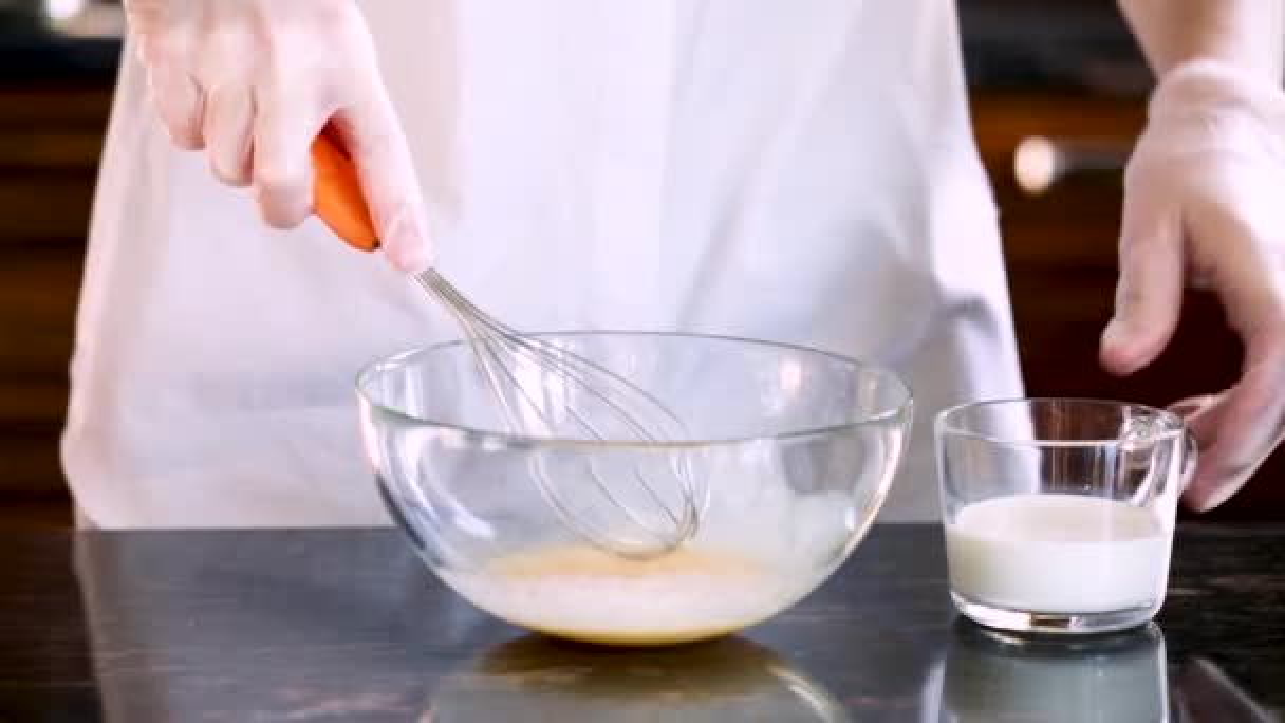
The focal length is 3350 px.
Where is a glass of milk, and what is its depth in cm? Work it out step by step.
Position in the image: (1059, 510)
Edges: (945, 531), (1184, 485)
Size in pixels = sqrt((1184 - 945)^2 + (531 - 485)^2) = 243 px
True size ≈ 9.1 cm
Depth = focal length * true size / size in pixels = 3350 * 9.1 / 243 = 125.5 cm
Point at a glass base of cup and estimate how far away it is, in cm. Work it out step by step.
Position in the image: (1053, 618)
Edges: (956, 607), (1150, 620)
Size in pixels = sqrt((1150 - 956)^2 + (620 - 607)^2) = 194 px
True size ≈ 7.2 cm
Depth = focal length * true size / size in pixels = 3350 * 7.2 / 194 = 124.3 cm
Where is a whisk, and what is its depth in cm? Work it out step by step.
Position in the image: (554, 406)
Edges: (313, 144), (690, 538)
Size in pixels = sqrt((690 - 313)^2 + (538 - 144)^2) = 545 px
True size ≈ 21.4 cm
Depth = focal length * true size / size in pixels = 3350 * 21.4 / 545 = 131.5 cm
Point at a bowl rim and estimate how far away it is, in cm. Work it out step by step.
Position in the image: (641, 445)
Edges: (358, 394), (911, 398)
Size in pixels = sqrt((911 - 358)^2 + (398 - 394)^2) = 553 px
True size ≈ 19.3 cm
Depth = focal length * true size / size in pixels = 3350 * 19.3 / 553 = 116.9 cm
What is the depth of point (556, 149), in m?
1.559
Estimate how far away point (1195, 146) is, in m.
1.484
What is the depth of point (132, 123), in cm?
159.0
